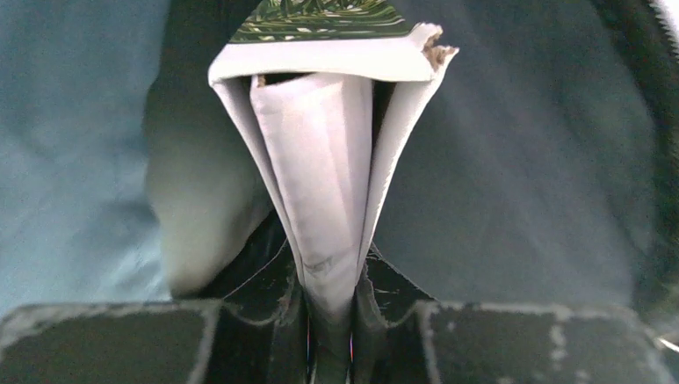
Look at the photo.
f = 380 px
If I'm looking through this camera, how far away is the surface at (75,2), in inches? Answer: 5.9 in.
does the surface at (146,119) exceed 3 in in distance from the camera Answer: Yes.
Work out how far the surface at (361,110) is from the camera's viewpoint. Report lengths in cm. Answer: 8.0 cm.
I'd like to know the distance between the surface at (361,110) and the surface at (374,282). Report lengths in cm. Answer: 4.0 cm.
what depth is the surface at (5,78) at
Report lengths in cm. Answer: 13.9 cm.
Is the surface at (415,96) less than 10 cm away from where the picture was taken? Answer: Yes.
